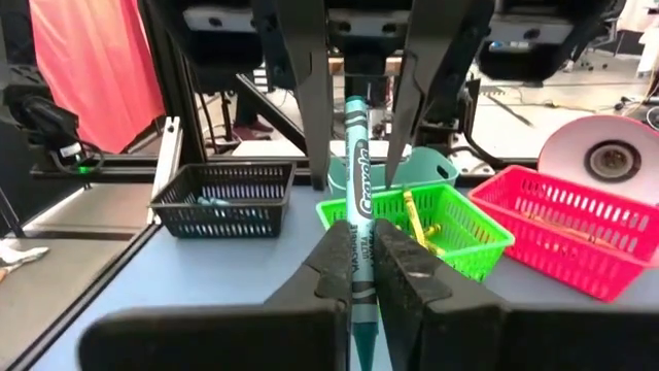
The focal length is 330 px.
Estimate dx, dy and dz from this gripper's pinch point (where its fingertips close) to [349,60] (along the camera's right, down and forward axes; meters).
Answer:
(0.000, -0.079, 0.056)

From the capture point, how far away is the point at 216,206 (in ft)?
1.185

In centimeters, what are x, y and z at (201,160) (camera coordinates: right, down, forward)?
(-18.9, -3.5, 49.8)

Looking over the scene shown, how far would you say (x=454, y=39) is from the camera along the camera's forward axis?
13.6cm

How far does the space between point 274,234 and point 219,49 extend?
250mm

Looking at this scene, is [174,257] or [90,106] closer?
[174,257]

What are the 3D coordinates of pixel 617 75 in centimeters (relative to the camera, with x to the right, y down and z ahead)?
(365.2, -136.5, 421.6)

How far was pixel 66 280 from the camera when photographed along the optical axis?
1498 millimetres

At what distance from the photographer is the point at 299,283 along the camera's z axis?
0.066 m

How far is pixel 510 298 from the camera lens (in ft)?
0.978

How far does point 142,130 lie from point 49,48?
3.419 ft

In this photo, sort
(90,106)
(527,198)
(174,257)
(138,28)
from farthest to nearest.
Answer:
(138,28) > (90,106) > (527,198) > (174,257)

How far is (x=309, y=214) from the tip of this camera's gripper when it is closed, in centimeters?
32.9

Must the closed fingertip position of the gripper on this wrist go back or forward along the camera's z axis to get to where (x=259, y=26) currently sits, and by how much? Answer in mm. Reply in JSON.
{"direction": "forward", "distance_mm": 30}

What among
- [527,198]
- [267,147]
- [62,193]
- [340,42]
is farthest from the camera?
[62,193]

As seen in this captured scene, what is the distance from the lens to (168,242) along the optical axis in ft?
1.285

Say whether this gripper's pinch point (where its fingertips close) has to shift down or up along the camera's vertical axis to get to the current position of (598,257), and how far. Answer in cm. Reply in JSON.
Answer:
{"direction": "down", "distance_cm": 4.2}

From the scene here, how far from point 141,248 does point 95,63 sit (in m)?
2.794

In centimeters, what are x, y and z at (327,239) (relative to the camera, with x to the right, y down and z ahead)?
(0.0, 1.5, 9.1)

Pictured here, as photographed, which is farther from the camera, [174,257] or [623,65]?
[623,65]

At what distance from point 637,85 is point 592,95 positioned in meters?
0.496

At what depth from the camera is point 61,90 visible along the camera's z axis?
2204mm

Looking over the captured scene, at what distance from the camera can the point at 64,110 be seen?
522mm

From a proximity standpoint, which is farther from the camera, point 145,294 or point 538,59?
point 145,294

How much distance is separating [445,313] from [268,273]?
0.303m

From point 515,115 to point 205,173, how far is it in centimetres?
340.7

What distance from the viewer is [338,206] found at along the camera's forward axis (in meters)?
0.350
